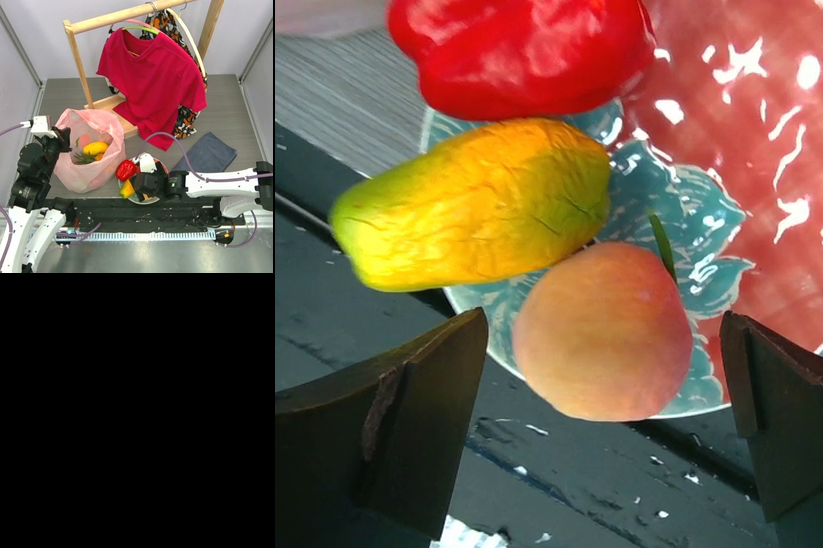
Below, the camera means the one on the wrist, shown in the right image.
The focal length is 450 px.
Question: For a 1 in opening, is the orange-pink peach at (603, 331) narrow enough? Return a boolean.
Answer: False

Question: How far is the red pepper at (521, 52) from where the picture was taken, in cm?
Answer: Estimated at 14.6 cm.

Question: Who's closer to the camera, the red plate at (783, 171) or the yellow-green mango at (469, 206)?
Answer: It looks like the yellow-green mango is nearer.

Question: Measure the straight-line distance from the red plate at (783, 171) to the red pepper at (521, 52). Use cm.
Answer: Straight line: 13.1 cm.

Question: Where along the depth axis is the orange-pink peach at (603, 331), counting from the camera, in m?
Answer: About 0.154 m.

